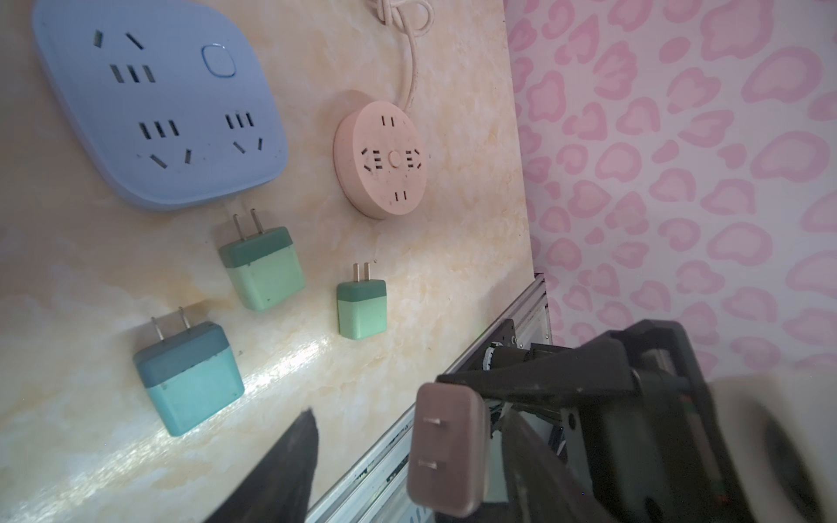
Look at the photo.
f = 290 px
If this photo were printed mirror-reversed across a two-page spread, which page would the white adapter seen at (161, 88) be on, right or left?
right

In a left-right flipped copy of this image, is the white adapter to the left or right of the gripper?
right

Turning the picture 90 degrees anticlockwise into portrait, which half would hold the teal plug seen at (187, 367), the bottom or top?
bottom

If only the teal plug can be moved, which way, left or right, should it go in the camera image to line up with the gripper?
right

